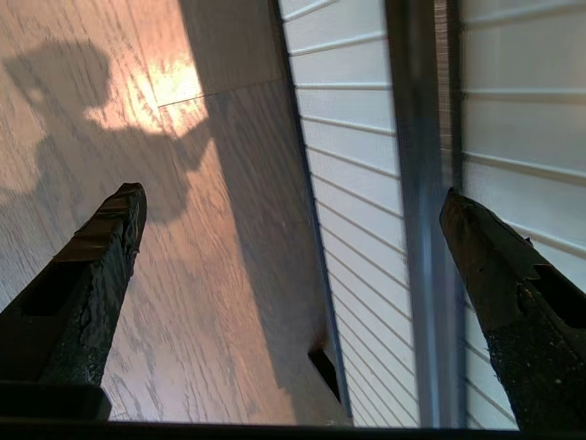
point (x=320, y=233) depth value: 32 cm
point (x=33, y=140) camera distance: 32 cm
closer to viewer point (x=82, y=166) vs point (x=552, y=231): point (x=552, y=231)
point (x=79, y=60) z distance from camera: 31 cm
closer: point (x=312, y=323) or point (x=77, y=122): point (x=77, y=122)
